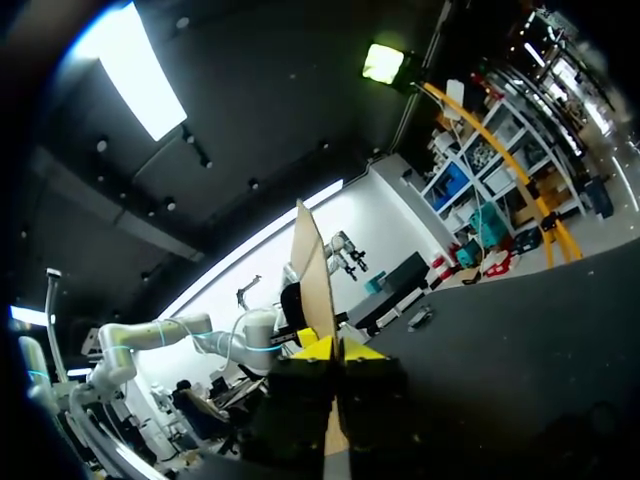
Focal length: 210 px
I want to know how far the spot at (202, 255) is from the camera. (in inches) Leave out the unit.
127.0
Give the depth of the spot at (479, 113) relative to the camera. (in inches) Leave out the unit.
55.8
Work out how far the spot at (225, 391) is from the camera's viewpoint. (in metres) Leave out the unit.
2.363
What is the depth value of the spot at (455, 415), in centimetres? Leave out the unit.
17.5
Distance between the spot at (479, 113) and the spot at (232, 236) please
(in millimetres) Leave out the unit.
4114
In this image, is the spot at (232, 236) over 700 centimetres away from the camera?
No
